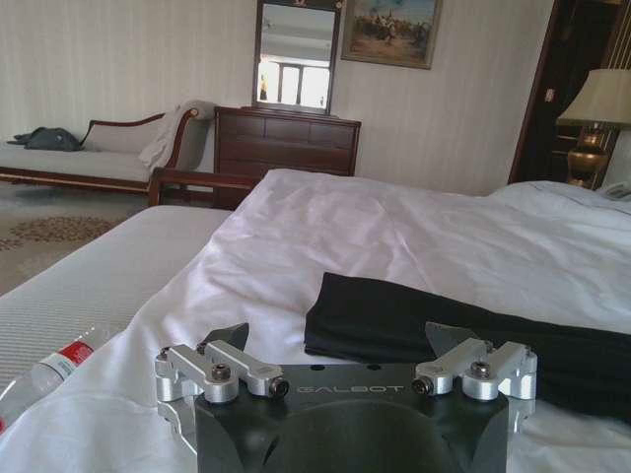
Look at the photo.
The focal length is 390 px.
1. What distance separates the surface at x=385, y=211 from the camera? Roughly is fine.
about 111 cm
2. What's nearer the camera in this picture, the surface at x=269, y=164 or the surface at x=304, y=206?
the surface at x=304, y=206
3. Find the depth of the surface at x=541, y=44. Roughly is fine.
about 340 cm
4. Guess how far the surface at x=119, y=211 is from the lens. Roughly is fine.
about 305 cm
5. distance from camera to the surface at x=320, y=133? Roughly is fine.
about 313 cm
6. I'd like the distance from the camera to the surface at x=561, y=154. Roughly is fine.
about 348 cm
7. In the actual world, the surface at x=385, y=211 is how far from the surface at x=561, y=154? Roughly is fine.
about 318 cm
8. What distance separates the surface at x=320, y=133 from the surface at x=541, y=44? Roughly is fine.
about 215 cm
